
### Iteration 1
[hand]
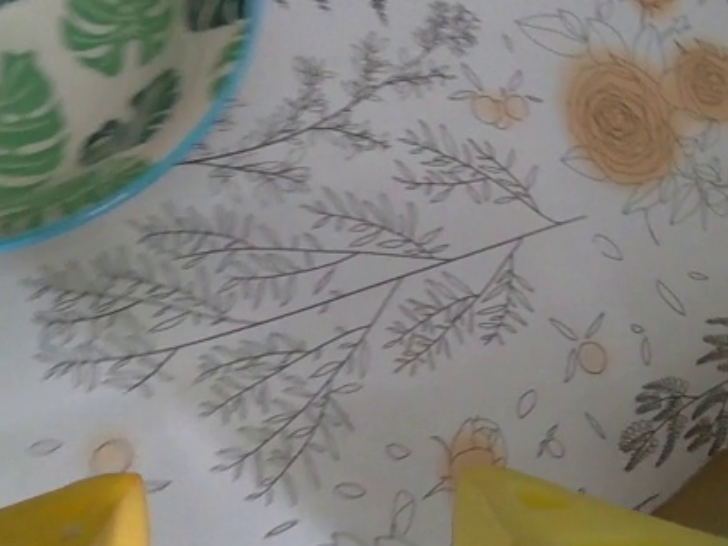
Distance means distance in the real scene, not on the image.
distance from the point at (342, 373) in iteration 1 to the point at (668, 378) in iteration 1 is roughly 10.0 cm

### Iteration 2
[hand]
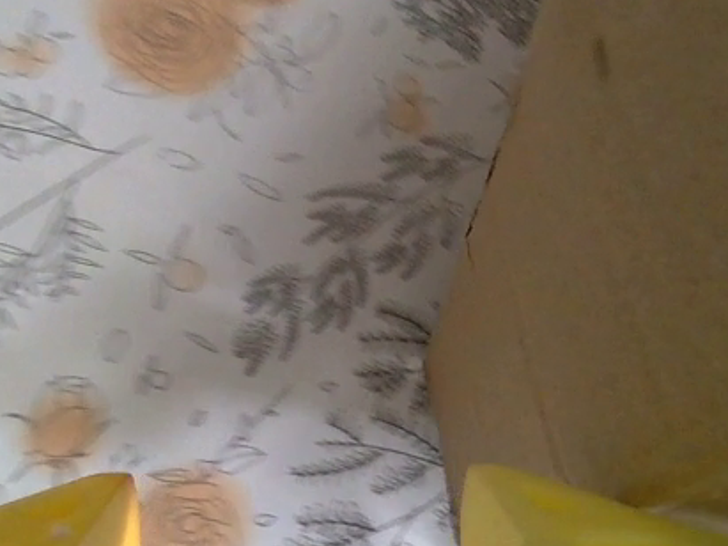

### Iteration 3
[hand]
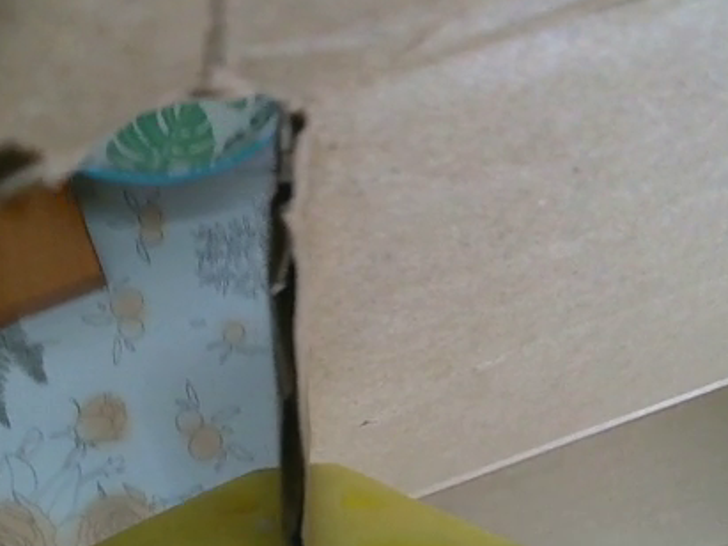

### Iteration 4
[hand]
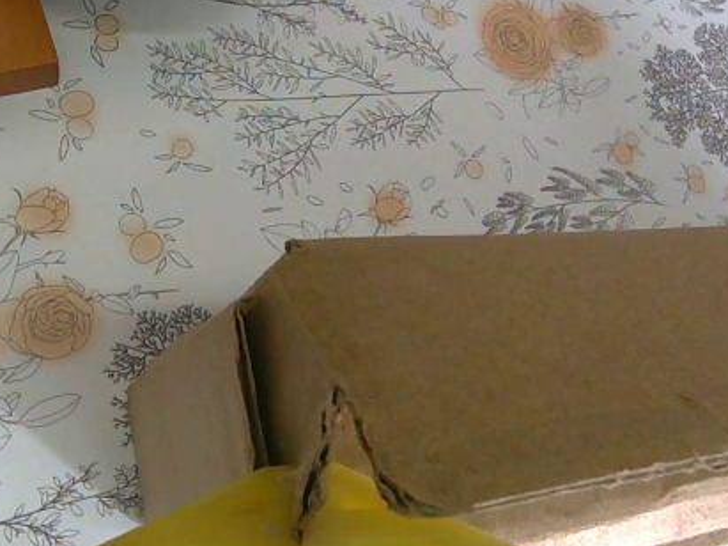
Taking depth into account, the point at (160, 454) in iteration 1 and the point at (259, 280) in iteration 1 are 4.8 cm apart.
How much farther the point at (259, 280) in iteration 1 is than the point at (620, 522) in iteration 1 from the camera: 9.5 cm.
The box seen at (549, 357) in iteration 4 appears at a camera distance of 10.5 cm.
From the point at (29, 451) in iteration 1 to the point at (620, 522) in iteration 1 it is 12.2 cm.
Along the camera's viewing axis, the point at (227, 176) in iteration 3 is 28.5 cm out.
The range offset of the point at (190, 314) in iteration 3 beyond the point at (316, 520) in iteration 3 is 18.8 cm.
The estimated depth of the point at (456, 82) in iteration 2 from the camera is 23.5 cm.
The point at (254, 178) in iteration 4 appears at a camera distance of 27.4 cm.
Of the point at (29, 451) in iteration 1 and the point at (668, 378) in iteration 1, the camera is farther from the point at (668, 378) in iteration 1.
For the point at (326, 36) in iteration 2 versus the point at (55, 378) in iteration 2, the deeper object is the point at (326, 36) in iteration 2.
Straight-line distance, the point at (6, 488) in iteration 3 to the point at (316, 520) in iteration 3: 20.2 cm.
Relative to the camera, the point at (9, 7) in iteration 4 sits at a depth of 23.0 cm.
